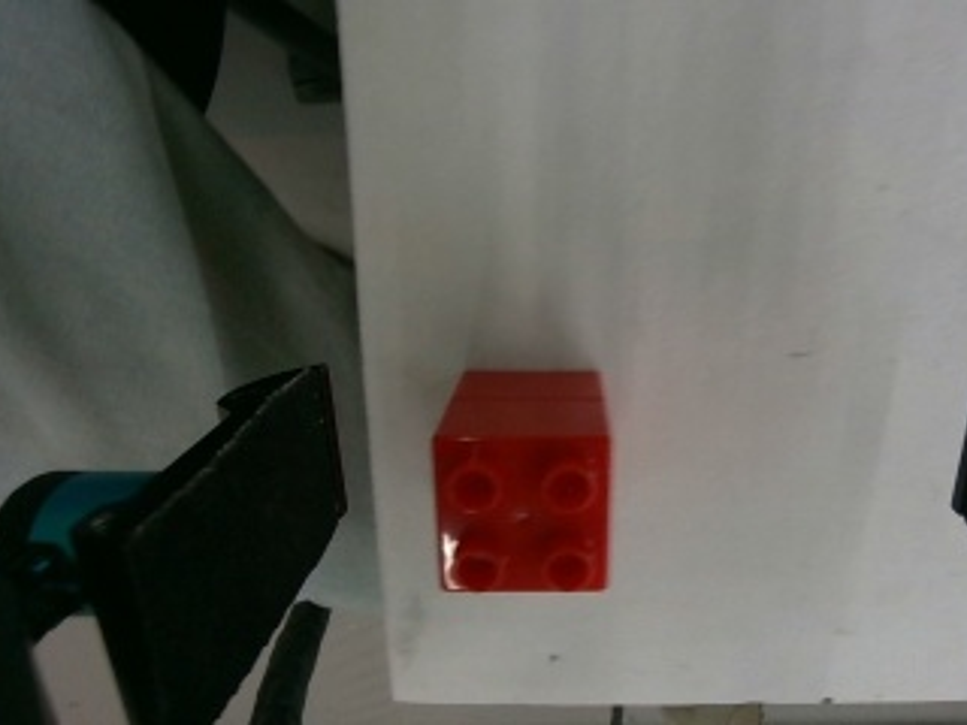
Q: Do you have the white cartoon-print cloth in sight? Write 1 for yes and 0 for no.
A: 0
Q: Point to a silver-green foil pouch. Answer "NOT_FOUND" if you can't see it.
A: NOT_FOUND
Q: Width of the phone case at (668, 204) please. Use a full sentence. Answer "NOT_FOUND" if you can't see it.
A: NOT_FOUND
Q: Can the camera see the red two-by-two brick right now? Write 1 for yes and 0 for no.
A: 1
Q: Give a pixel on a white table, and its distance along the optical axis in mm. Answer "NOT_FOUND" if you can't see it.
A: (844, 228), 143 millimetres
